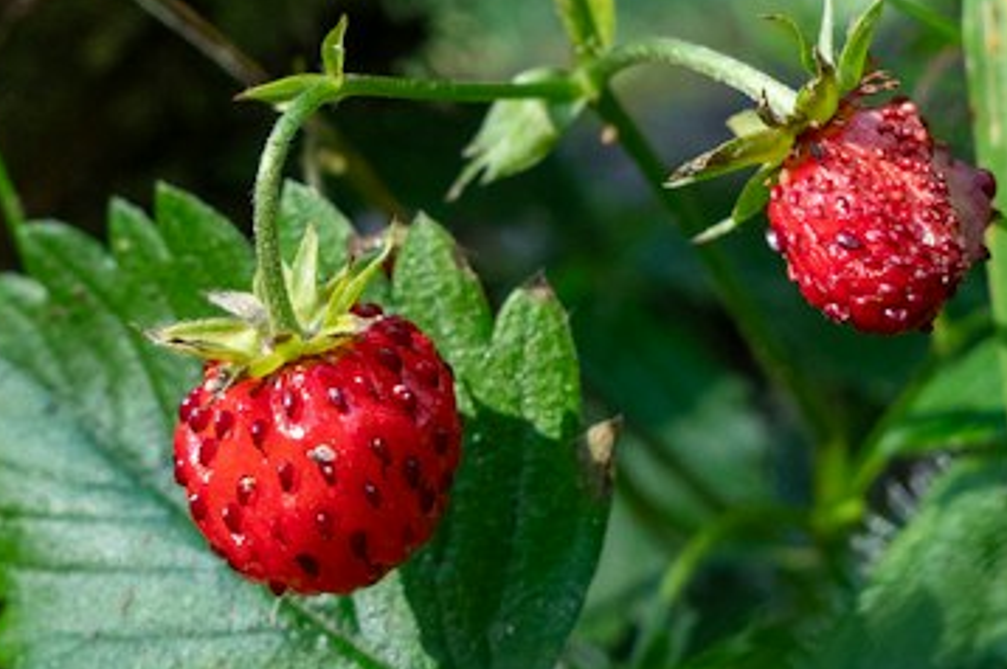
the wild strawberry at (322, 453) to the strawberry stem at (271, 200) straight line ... 0.4 inches
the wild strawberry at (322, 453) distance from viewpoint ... 5.3 inches
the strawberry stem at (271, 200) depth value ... 5.4 inches
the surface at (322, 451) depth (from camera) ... 5.3 inches
